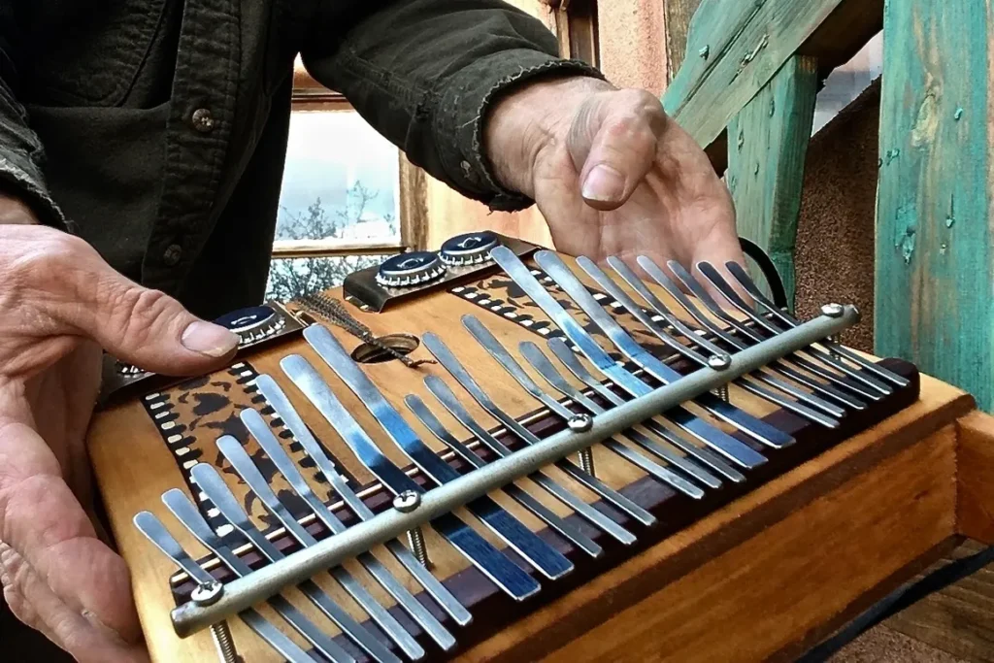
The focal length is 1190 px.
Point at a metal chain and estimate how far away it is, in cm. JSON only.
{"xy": [352, 325], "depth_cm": 56.1}
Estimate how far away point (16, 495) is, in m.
0.42
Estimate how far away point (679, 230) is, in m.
0.56
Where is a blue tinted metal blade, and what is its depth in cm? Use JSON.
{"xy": [615, 370], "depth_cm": 44.4}
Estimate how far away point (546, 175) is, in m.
0.60
